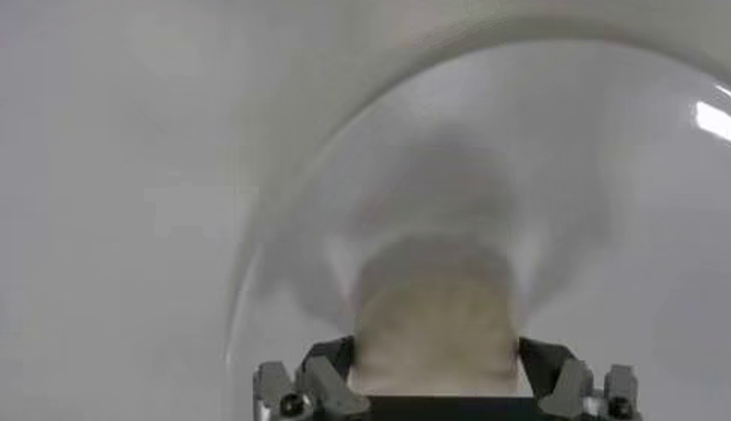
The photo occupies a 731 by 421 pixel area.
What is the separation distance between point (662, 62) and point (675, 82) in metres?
0.012

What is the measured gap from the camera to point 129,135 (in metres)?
0.253

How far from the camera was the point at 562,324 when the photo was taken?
237 millimetres

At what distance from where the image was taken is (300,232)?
0.746 ft

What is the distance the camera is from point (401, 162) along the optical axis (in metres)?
0.230

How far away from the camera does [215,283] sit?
248mm

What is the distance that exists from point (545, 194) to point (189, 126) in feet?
0.580

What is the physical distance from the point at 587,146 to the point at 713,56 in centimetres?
9.0

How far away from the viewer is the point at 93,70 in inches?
10.05

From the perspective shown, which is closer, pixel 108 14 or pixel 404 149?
pixel 404 149

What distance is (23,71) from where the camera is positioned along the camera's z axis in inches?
10.10

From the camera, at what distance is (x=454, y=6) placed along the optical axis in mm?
250

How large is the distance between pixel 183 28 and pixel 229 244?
108mm

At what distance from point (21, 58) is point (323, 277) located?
0.588 ft

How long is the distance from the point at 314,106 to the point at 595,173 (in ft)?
0.468

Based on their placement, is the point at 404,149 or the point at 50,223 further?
the point at 50,223

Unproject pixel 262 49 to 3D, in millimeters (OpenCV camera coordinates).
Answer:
(-50, -79, 253)

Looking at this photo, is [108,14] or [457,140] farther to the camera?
[108,14]

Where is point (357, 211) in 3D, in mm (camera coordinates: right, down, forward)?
(-3, 0, 231)

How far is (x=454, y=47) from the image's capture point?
0.249 meters

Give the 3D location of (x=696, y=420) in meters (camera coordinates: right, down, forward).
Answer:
(0.171, 0.108, 0.234)
